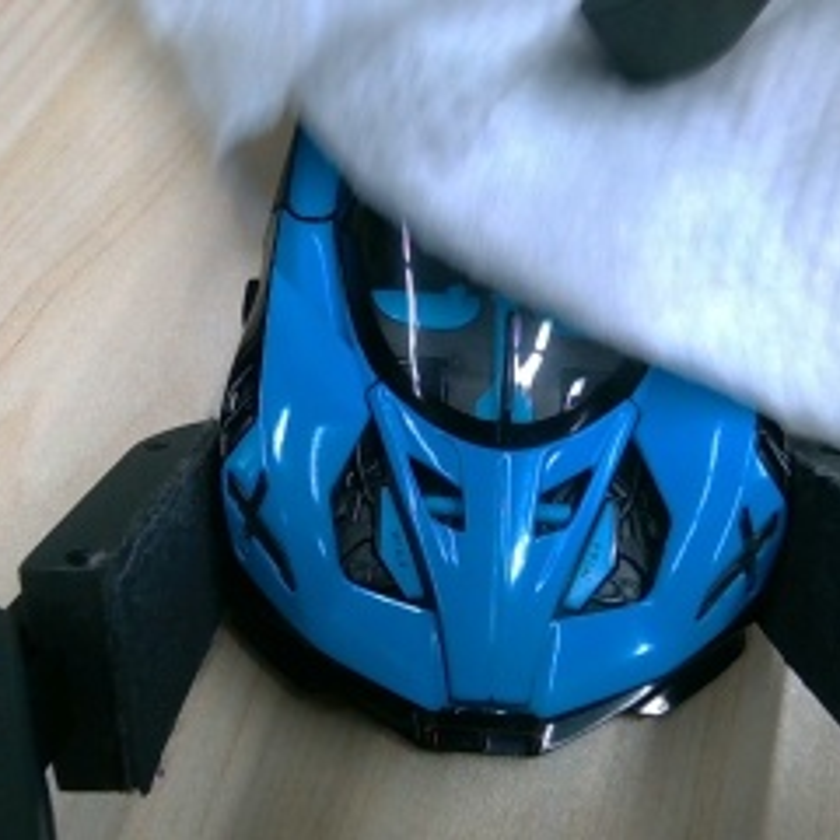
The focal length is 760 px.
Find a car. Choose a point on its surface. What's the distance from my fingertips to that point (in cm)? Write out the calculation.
Where the fingertips would meet: pixel (481, 471), depth ≈ 11.4 cm
Car: pixel (505, 516), depth ≈ 7.6 cm
Ahead = object depth - fingertip depth = 7.6 - 11.4 = -3.8 cm
Right of the fingertips ≈ -0.1 cm
Down from the fingertips ≈ 0.2 cm
Total distance = √(ahead² + right² + down²) = √((-3.8)² + (-0.1)² + 0.2²) = 3.8 cm
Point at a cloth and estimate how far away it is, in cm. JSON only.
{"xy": [733, 215], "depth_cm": 9.6}
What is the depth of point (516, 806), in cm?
9.3
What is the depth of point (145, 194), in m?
0.14
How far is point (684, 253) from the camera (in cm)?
8.4
